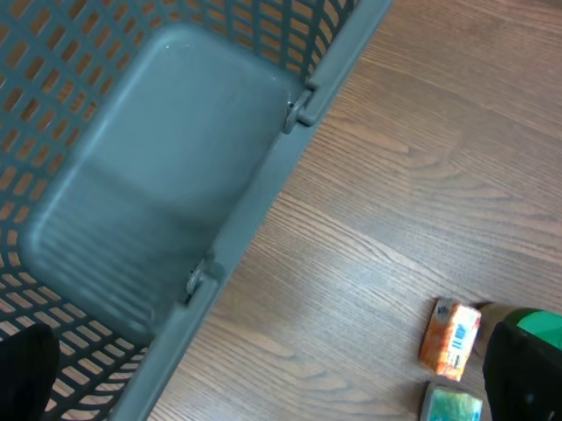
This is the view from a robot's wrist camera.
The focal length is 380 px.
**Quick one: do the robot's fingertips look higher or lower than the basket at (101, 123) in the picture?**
Lower.

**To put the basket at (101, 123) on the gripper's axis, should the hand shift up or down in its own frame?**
Down.

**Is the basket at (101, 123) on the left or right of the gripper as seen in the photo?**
Left.

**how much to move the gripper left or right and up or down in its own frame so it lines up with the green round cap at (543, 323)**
Right 26.3 centimetres; down 17.4 centimetres.

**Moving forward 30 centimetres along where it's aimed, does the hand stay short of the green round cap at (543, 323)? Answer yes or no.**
No.

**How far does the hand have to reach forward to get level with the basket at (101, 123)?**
Around 39.3 centimetres.

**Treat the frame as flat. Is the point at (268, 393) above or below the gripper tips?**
Below.

